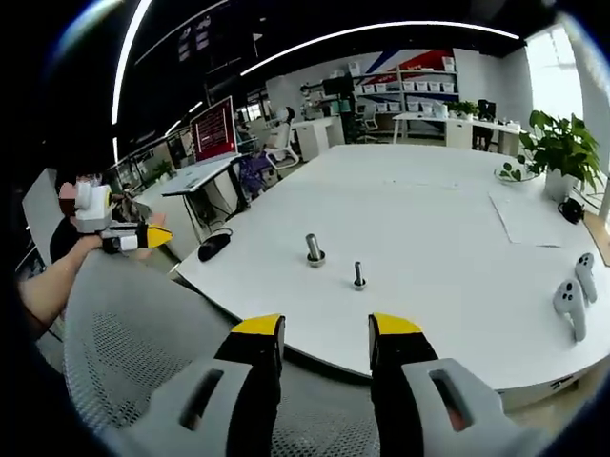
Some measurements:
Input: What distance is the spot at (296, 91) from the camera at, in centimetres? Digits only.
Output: 552
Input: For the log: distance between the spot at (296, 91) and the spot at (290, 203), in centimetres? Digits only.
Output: 657
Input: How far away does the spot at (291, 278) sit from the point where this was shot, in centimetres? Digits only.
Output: 39
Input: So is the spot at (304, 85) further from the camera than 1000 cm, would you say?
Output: No
